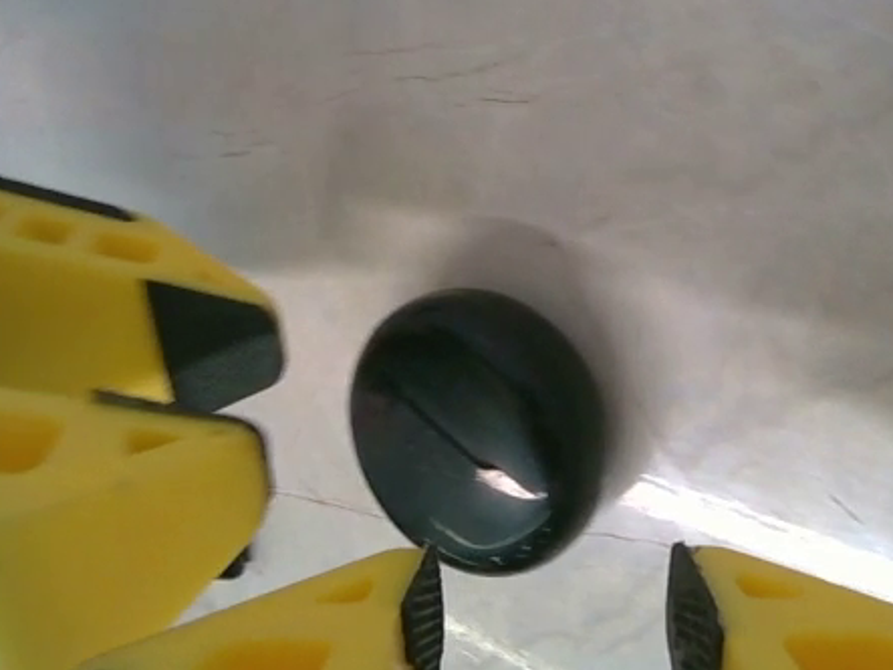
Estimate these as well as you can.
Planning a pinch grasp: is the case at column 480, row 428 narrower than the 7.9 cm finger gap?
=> Yes.
